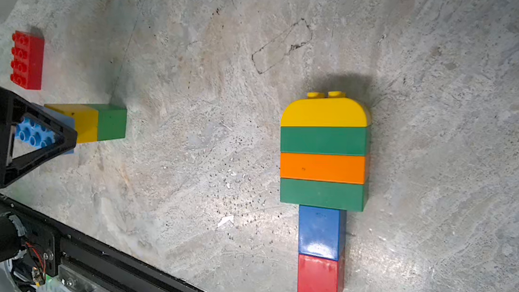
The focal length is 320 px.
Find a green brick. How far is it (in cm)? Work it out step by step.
Position in the image: (315, 193)
Opposite edges: (280, 192), (366, 198)
Apparent size = √((366 − 280)² + (198 − 192)²) = 86 px
True size ≈ 6.4 cm
Depth = focal length × true size / apparent size = 320 × 6.4 / 86 = 23.8 cm
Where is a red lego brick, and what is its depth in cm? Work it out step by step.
Position in the image: (321, 274)
Opposite edges: (297, 281), (343, 281)
Apparent size = 343 − 297 = 46 px
True size ≈ 3.6 cm
Depth = focal length × true size / apparent size = 320 × 3.6 / 46 = 25.0 cm
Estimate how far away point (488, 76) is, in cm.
21.1
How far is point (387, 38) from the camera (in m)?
0.23
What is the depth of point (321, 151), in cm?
23.9
